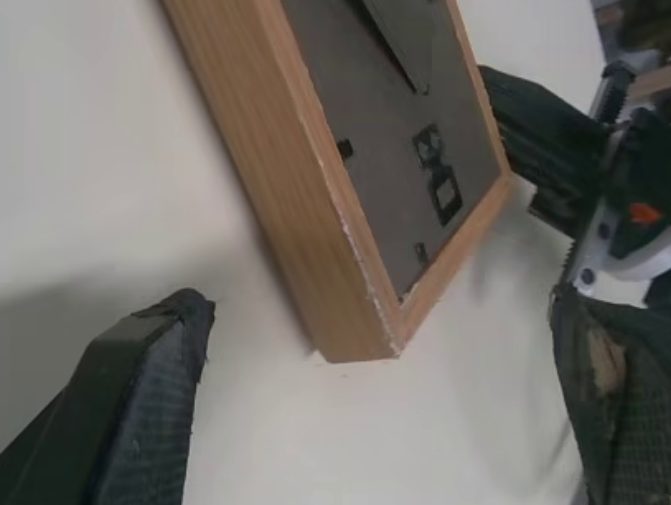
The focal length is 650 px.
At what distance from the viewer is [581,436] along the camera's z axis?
0.09 m

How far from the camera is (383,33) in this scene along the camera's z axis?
17.5 centimetres

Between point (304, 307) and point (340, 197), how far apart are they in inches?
1.25

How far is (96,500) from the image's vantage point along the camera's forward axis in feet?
0.20

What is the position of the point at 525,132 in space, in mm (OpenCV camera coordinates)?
(76, -48, 263)

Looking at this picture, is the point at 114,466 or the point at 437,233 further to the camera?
the point at 437,233

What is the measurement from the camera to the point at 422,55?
0.659 feet

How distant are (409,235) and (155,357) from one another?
10.3 cm

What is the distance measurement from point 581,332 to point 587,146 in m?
0.20

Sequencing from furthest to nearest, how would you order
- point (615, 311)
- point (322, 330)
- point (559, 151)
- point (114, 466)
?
1. point (559, 151)
2. point (322, 330)
3. point (615, 311)
4. point (114, 466)

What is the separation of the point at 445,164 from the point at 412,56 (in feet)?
0.11

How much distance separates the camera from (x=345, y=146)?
0.505 ft

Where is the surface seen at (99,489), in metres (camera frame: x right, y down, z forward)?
(-0.022, 0.023, 0.061)

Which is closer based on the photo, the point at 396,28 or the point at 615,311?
the point at 615,311

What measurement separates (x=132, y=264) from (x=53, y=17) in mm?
50

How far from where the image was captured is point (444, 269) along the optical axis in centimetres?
18.9

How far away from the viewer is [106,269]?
4.88 inches

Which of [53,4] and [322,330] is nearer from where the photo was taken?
[53,4]

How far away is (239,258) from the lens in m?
0.16

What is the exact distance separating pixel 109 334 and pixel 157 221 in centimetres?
5.9

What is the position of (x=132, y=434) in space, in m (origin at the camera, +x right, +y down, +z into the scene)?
(-0.022, 0.020, 0.069)

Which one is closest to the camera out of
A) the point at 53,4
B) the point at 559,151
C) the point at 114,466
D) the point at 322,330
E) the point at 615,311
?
the point at 114,466

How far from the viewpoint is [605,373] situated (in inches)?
3.34
